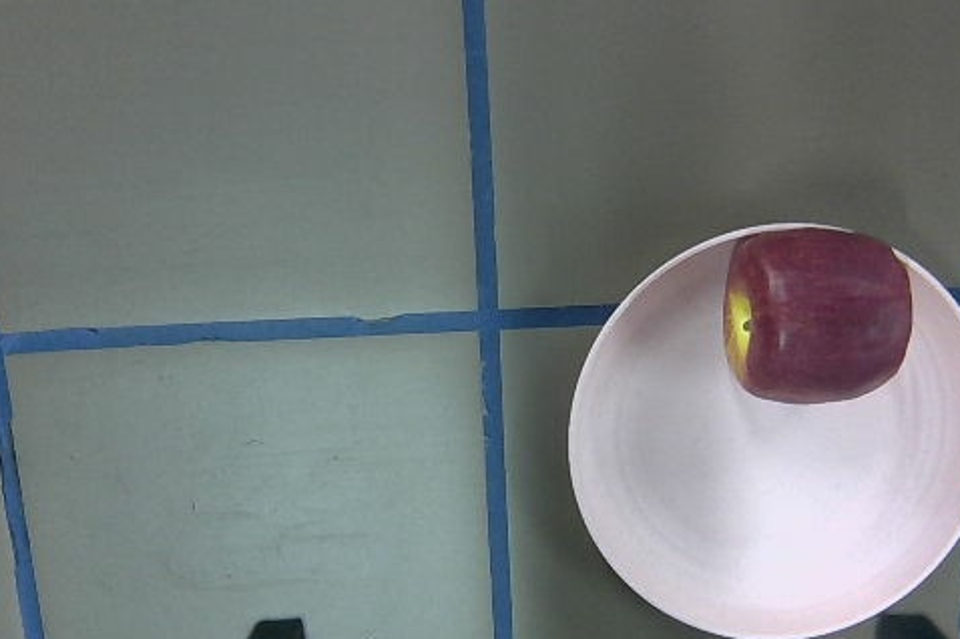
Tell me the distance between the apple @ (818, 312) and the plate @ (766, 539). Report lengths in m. Straight line: 0.139 metres.
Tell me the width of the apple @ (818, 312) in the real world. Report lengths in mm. Approximately 78 millimetres.
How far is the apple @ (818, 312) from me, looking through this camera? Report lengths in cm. Depth: 37.7 centimetres.
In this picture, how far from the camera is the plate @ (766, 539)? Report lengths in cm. It's 46.9 centimetres away.
